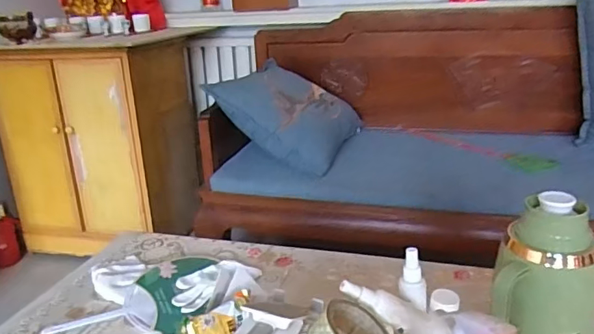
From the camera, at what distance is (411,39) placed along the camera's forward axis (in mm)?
1947

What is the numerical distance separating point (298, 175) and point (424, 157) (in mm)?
418

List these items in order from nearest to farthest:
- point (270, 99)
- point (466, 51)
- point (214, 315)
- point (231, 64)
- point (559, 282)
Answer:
point (214, 315) → point (559, 282) → point (270, 99) → point (466, 51) → point (231, 64)

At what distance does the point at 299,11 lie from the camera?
6.955 feet

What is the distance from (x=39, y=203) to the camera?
2.06 meters

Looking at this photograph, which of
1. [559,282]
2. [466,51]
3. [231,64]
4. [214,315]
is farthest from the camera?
[231,64]

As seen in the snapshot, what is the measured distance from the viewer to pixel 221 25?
2.30 metres

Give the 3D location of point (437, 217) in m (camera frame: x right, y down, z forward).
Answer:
(0.453, 0.162, 1.626)

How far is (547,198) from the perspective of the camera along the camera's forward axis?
0.64 m

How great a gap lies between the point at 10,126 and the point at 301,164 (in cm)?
115.4

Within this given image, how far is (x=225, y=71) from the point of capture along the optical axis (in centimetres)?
231.8

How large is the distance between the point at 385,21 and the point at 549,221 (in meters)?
1.44

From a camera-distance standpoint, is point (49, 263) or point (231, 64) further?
point (231, 64)

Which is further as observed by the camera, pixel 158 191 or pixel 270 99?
pixel 158 191

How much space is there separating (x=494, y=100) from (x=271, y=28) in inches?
36.53

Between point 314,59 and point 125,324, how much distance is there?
1512mm

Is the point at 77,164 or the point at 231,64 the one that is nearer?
the point at 77,164

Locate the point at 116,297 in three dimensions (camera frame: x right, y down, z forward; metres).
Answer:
(-0.305, 0.222, 0.856)

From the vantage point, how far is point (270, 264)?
37.38 inches

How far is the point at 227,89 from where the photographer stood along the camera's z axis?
5.737ft

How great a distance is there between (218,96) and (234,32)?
2.336 ft

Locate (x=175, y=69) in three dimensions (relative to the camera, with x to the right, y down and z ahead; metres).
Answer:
(-0.484, -0.386, 2.005)

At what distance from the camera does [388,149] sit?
167.1cm
